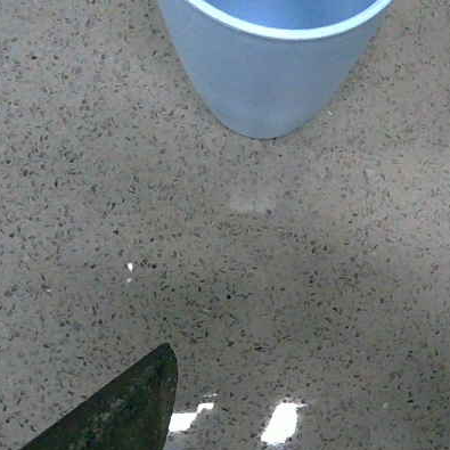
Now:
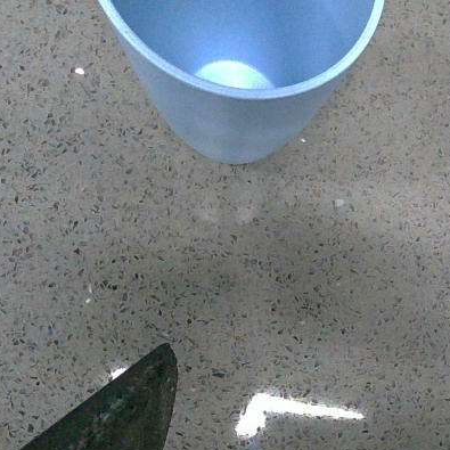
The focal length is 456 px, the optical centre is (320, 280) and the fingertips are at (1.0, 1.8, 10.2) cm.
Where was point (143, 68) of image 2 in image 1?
[176, 15]
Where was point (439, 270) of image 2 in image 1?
out of view
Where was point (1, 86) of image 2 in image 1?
[37, 75]
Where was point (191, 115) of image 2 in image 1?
[221, 69]
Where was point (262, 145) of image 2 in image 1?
[293, 106]
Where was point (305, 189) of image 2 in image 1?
[336, 161]
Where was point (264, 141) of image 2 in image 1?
[299, 103]
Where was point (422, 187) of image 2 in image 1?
out of view
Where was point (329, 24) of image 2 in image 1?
out of view
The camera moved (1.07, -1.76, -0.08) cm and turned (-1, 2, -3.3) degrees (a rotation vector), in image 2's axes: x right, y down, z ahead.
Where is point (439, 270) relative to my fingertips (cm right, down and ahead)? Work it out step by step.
Match in image 1: out of view, so can't triangulate
Depth ≈ 23.7 cm
Right of the camera = (x − centre x) × depth / focal length = (439 − 320) × 23.7 / 456 = 6.2 cm
Down from the camera = (y − centre y) × depth / focal length = (270 − 280) × 23.7 / 456 = -0.5 cm
From the fingertips = (right, down, depth) − fingertips = (6.2, -0.5, 23.7) − (1.0, 1.8, 10.2) = (5.2, -2.3, 13.5) cm
Between the fingers? no
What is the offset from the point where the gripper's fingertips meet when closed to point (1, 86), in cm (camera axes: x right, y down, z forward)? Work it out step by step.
Match in image 1: (37, 75)
Lens distortion: small
Without the rotation = (37, 75) rotated by (1, -2, 3.3) degrees = (25, 44)
Shift in y = 44 − 86 = -42 px
Pixels from centre = 44 − 280 = -236 px
Depth = (focal length × move down − pixels from centre × move ahead) / shift = (456 × (-1.76) − (-236) × (-0.08)) / (-42) = (-802.56 − 18.88) / (-42) = -821.44 / (-42) = 19.6 cm
Right of the camera ≈ -13.9 cm
Down from the camera ≈ -8.5 cm
From the fingertips = (right, down, depth) − fingertips = (-13.9, -8.5, 19.6) − (1.0, 1.8, 10.2) = (-14.9, -10.3, 9.4) cm
Between the fingers? no
